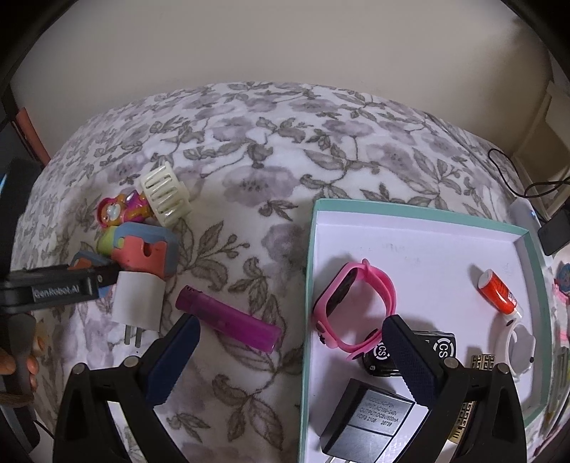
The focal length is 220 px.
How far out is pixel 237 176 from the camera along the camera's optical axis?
0.214m

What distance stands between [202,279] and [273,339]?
74mm

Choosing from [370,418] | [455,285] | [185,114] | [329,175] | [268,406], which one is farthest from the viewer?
[185,114]

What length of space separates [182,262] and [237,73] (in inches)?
16.64

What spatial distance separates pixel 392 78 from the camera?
29.5cm

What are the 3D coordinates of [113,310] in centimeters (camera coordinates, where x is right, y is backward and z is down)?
(-13.7, -12.5, 4.6)

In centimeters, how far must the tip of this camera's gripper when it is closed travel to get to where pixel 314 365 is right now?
4.4

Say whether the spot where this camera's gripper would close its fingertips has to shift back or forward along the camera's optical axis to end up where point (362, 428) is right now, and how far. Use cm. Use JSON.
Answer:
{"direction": "back", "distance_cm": 4.0}

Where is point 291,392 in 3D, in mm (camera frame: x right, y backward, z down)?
(1, -127, 97)

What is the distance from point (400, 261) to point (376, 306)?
0.046m

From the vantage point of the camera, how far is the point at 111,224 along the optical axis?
166 millimetres

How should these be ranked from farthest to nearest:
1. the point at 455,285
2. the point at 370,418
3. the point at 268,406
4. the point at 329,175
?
the point at 329,175 → the point at 455,285 → the point at 268,406 → the point at 370,418

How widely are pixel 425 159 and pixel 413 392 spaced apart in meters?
0.276

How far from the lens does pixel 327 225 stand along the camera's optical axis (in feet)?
0.595

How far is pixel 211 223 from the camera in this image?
7.41 inches

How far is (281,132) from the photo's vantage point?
0.246m

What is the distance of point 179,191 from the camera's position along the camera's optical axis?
0.164 m

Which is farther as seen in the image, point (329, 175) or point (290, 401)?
point (329, 175)

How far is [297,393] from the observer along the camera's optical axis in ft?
0.418

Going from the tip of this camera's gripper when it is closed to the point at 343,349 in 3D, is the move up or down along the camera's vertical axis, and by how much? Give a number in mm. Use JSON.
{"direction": "down", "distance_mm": 21}

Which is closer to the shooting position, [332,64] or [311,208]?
[311,208]

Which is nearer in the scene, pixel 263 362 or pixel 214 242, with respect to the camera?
pixel 263 362

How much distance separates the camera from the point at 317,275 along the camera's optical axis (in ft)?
0.536

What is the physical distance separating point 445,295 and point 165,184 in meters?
0.257

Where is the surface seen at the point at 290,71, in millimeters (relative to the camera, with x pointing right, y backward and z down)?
(2, -328, -357)

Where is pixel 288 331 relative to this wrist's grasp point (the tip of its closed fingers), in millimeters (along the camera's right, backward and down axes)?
(-2, -19, 20)

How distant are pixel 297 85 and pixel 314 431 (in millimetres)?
488
